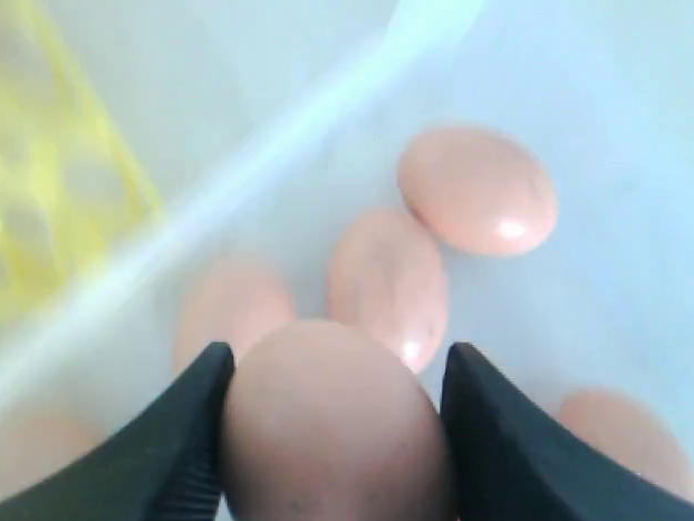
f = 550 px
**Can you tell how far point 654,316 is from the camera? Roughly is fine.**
It's 236 mm away.

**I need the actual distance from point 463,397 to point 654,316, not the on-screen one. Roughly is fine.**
Around 171 mm.

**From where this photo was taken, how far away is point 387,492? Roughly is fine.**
Looks like 89 mm.

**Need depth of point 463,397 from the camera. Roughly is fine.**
Looks like 104 mm.

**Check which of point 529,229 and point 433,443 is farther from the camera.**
Probably point 529,229.

